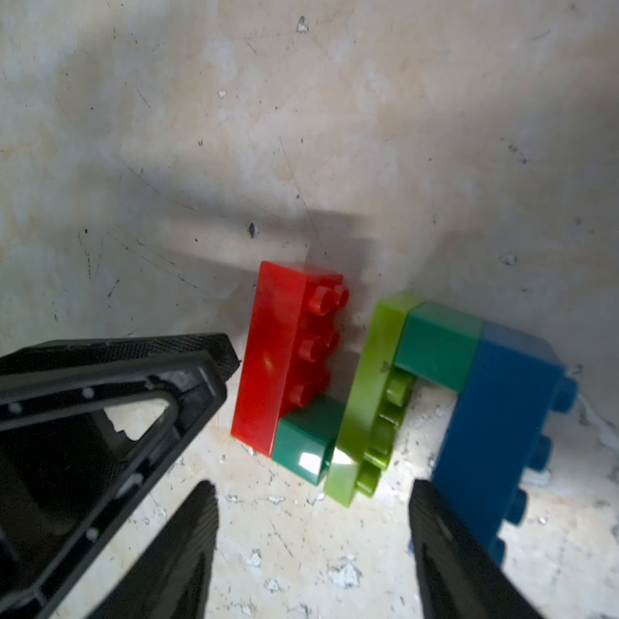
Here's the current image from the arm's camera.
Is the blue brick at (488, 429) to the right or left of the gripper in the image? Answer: Right
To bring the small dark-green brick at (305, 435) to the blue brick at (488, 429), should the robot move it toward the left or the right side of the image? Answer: Right
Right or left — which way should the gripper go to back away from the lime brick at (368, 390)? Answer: Left
